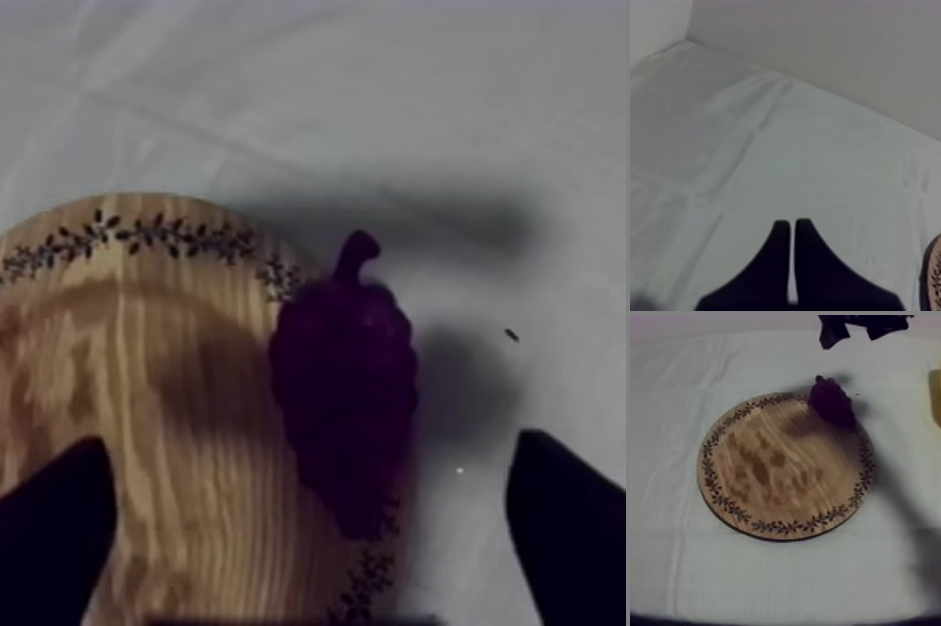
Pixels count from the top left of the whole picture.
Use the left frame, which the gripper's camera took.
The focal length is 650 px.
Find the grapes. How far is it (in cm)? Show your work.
Position in the image: (344, 375)
Endpoints: (278, 401), (417, 375)
Apparent span = sqrt((417 - 278)**2 + (401 - 375)**2) = 141 px
Physical span ~ 5.9 cm
Distance = focal length * physical span / apparent span = 650 * 5.9 / 141 = 27.2 cm
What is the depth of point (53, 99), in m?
0.349
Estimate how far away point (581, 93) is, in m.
0.324
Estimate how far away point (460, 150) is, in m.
0.326
